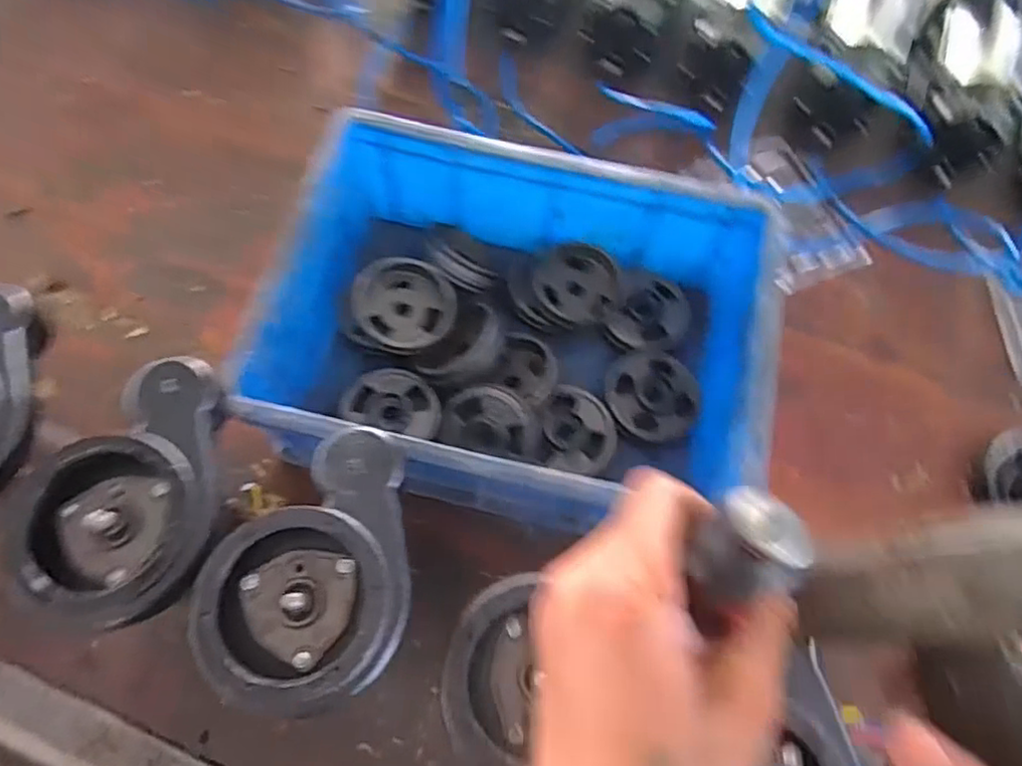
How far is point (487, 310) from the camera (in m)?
0.50
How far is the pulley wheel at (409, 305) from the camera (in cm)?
59.8
